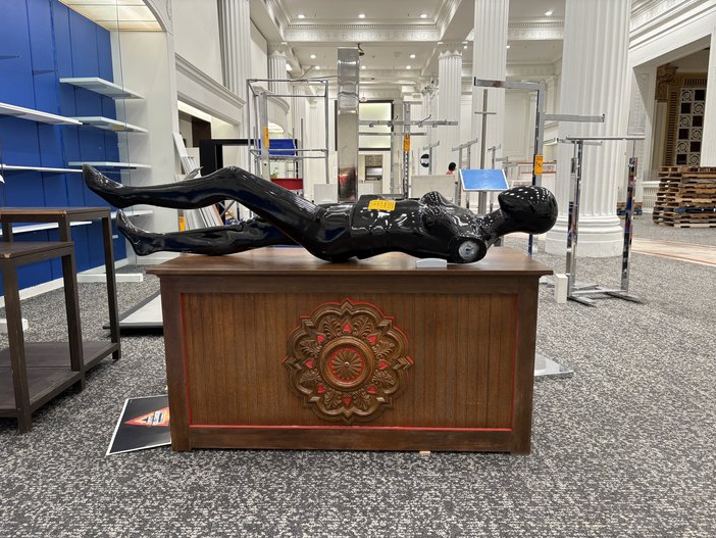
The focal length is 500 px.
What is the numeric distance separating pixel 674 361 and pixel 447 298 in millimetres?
1901

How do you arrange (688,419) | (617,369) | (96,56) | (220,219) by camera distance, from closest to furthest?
(688,419), (617,369), (220,219), (96,56)

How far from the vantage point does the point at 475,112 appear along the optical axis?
402cm

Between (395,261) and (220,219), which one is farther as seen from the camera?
(220,219)

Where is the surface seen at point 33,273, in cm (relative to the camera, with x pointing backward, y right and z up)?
(-472, -305, -4)

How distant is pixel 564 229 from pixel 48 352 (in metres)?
6.48

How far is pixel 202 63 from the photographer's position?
10278 millimetres

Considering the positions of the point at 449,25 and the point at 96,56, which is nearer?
the point at 96,56

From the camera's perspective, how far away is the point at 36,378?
2300 millimetres

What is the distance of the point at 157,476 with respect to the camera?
1.70m

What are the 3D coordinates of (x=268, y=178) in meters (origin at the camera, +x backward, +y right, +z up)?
(-6.11, -1.08, 1.10)

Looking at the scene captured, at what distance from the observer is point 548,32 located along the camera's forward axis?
56.0 ft

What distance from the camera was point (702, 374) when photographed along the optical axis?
8.73ft

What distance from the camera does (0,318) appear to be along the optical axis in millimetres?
3843

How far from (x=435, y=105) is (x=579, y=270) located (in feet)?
46.4

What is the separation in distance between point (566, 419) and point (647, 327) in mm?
1842

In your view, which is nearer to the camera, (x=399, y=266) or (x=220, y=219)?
(x=399, y=266)

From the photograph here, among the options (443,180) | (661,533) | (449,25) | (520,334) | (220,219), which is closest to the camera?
(661,533)

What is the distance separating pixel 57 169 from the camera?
16.0ft

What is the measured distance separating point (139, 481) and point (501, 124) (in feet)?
34.4

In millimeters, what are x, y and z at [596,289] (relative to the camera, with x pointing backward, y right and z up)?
(-4574, 2168, -186)

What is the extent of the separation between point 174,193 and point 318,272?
0.61 metres

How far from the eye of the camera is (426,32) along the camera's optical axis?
1738 cm
